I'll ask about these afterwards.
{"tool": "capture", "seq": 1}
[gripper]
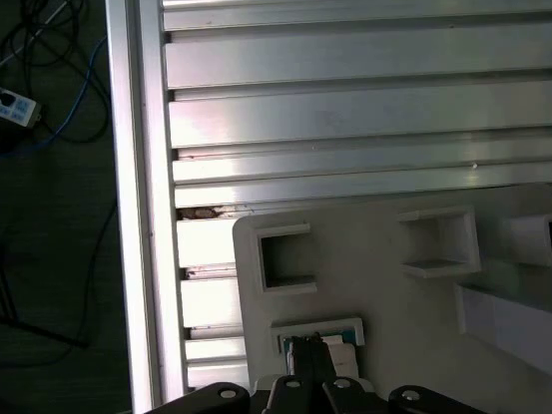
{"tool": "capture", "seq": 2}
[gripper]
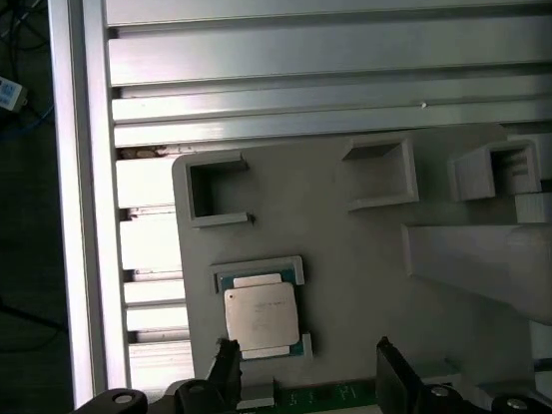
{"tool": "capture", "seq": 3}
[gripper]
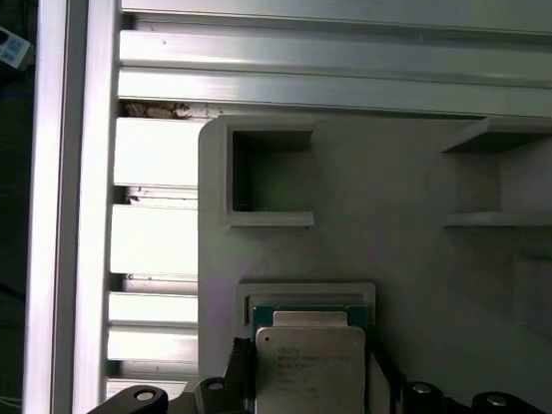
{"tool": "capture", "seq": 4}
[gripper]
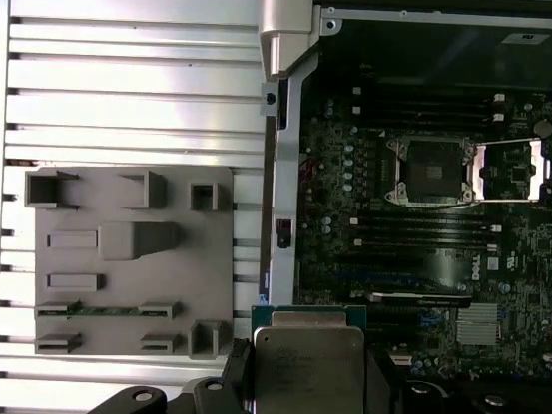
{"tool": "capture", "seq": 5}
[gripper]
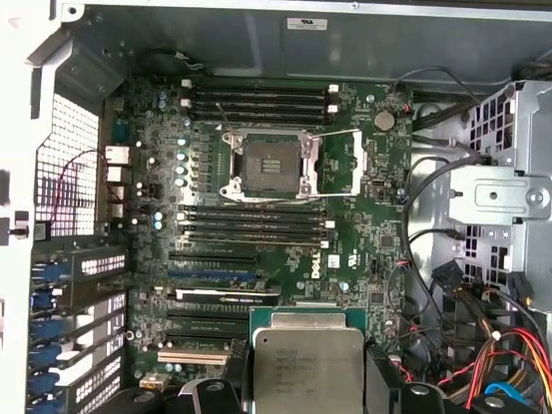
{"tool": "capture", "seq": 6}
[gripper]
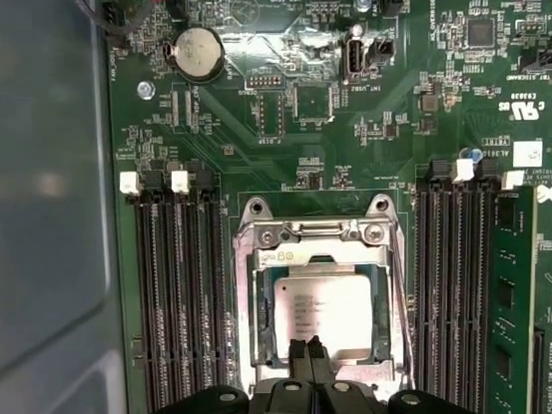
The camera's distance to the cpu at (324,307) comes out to 17.1 cm.
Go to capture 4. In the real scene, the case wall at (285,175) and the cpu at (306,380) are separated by 14.9 cm, point to point.
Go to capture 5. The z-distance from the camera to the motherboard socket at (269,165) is 40.9 cm.
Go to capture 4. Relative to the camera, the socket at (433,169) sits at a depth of 41.5 cm.
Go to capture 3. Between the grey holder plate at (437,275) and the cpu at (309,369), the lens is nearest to the cpu.
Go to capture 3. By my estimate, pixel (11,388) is 101.2 cm from the camera.
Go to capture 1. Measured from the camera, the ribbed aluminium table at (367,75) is 27.0 cm away.
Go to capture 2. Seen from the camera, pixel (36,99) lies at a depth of 111.5 cm.
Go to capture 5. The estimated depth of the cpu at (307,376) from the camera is 14.9 cm.
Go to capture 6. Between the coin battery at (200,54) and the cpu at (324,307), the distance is 12.1 cm.
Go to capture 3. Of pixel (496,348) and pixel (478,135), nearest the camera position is pixel (478,135).
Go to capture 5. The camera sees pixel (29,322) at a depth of 26.4 cm.
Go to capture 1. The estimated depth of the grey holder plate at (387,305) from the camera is 25.5 cm.
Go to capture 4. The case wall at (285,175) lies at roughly 27.0 cm from the camera.
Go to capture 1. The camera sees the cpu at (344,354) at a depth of 23.9 cm.
